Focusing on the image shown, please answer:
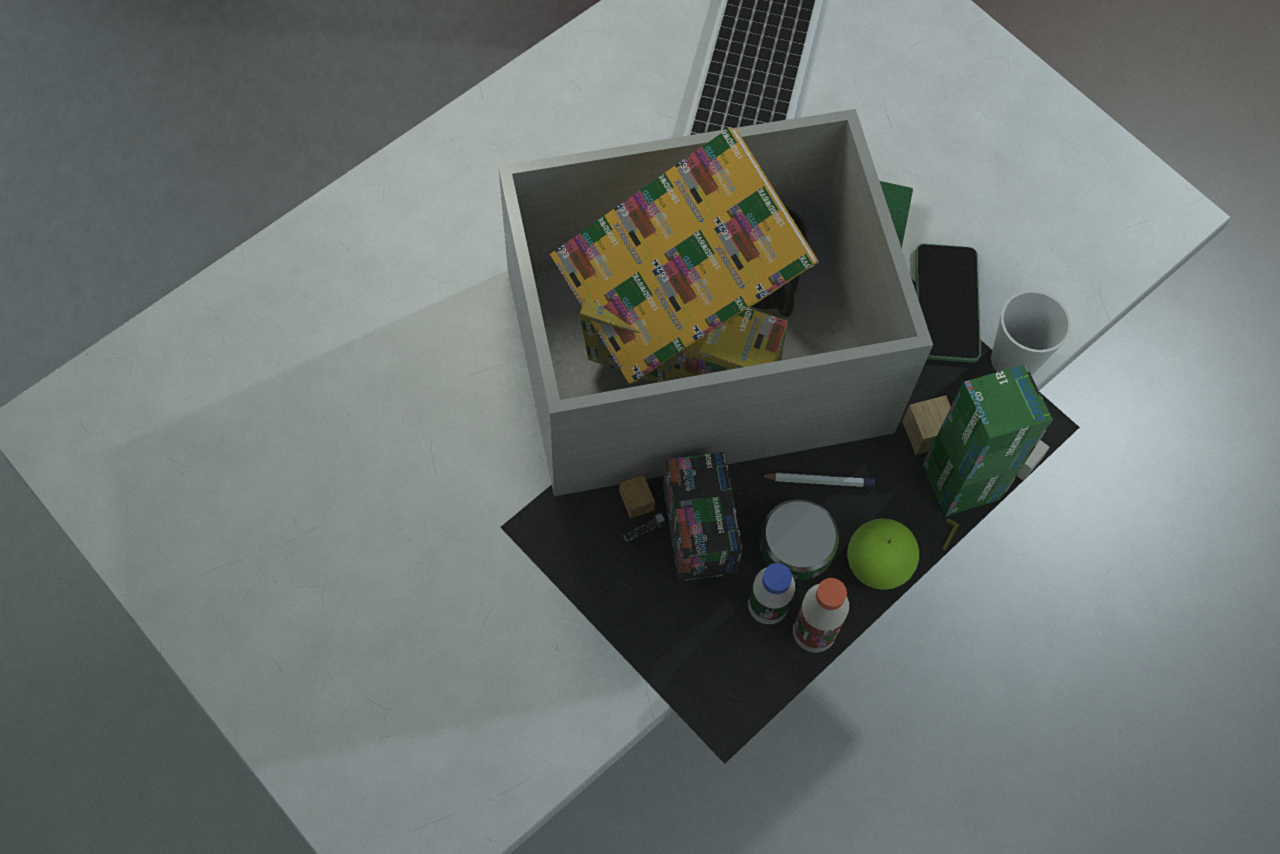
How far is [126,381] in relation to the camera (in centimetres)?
179.3

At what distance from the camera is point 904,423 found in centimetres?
179.8

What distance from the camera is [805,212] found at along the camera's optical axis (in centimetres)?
187.2

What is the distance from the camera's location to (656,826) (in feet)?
7.520

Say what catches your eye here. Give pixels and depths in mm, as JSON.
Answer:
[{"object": "book", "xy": [685, 254], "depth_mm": 1611}, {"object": "bottle", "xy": [821, 615], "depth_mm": 1590}]

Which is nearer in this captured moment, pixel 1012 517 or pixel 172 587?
pixel 172 587

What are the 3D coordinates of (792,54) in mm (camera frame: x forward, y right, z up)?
(1998, 196, 479)

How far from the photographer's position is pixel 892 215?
1.879 m

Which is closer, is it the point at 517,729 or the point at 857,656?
the point at 517,729

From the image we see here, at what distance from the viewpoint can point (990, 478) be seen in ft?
5.515

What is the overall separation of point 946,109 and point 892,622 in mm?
840

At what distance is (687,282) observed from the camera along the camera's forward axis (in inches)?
63.59

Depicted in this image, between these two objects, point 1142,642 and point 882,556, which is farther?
point 1142,642

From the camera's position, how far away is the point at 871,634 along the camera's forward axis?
2426mm

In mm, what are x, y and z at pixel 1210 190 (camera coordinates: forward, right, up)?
(2793, 1026, 425)

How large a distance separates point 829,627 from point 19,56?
2013 mm

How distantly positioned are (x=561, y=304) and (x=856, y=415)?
1.250 feet

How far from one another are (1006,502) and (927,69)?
809mm
